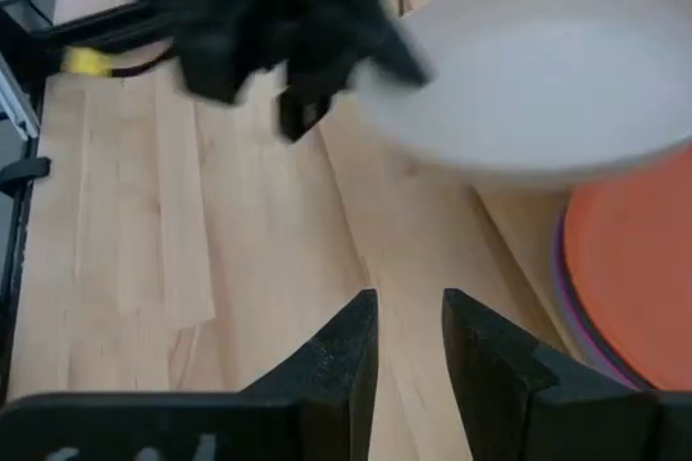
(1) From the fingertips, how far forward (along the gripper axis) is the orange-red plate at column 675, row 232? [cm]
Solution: 16.3 cm more.
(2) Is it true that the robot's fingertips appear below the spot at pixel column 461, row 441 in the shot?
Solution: No.
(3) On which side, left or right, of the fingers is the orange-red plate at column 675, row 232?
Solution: That's right.
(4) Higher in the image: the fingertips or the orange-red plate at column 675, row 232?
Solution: The orange-red plate at column 675, row 232 is higher in the image.
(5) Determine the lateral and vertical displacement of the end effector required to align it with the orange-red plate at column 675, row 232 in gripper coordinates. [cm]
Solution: The gripper should go 19.0 cm right and 4.0 cm down.
